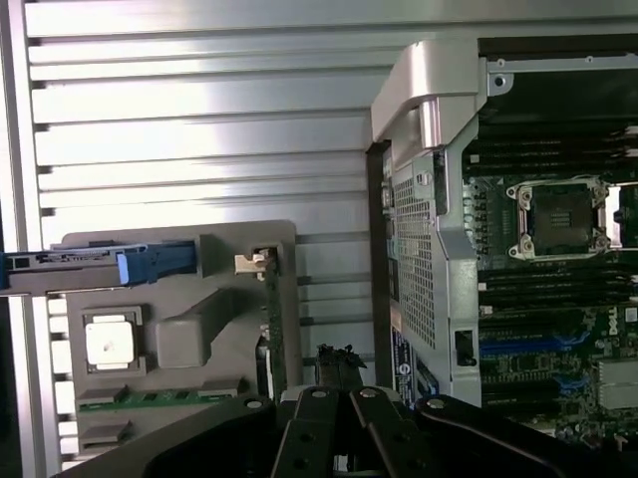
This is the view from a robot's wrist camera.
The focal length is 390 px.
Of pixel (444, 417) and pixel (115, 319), pixel (444, 417) is higher.
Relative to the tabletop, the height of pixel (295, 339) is 0 mm.
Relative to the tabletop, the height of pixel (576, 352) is 16 mm.
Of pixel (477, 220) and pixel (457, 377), pixel (457, 377) is higher.
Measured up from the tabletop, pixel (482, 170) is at 18 mm.
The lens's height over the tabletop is 376 mm.
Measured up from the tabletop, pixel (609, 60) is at 163 mm.
